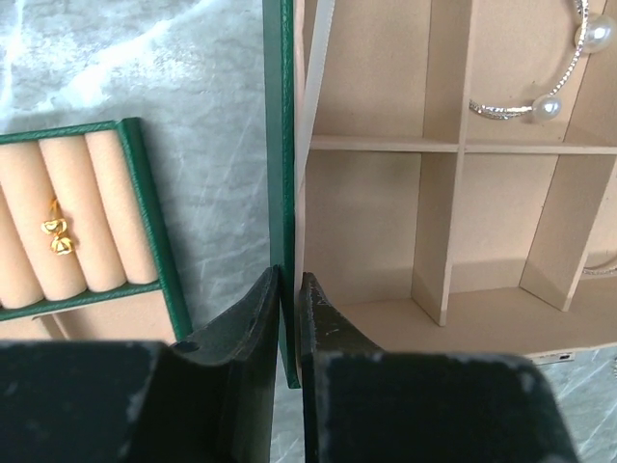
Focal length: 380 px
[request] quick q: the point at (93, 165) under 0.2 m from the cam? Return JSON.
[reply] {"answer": true}
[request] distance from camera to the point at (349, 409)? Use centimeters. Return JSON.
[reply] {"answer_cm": 3.0}
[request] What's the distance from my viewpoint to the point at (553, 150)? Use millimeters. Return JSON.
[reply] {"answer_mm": 171}
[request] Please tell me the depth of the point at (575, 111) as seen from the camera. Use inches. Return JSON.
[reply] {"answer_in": 7.5}
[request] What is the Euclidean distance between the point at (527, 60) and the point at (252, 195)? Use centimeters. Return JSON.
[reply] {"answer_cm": 14.5}
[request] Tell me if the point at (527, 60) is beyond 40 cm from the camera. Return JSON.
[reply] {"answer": false}
